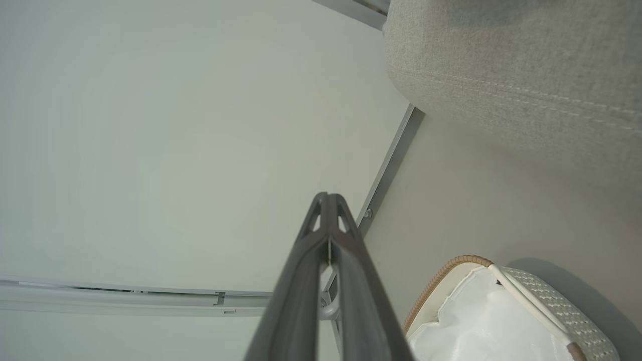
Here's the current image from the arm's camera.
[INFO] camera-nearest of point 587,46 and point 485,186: Point 587,46
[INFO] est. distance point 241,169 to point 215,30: 34.0 centimeters
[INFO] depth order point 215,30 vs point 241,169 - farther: Point 241,169
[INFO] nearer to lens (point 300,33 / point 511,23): Point 511,23
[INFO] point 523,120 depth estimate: 17.8 centimeters
